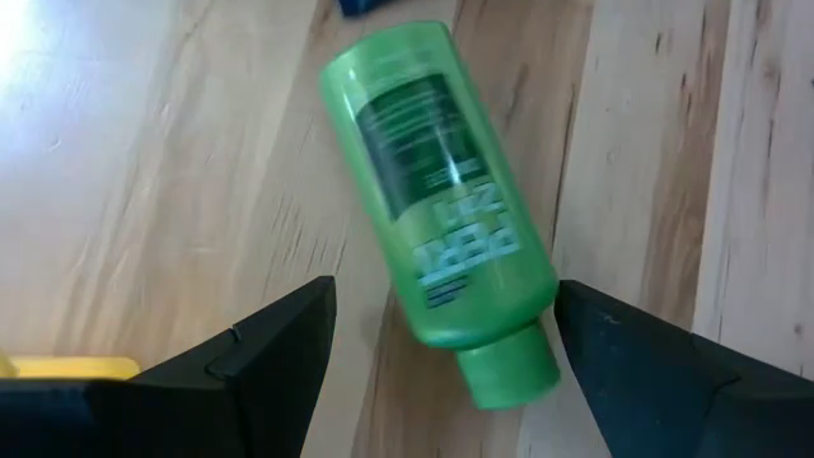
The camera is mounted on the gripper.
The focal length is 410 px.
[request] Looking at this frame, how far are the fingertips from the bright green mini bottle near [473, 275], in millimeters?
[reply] 18 millimeters.
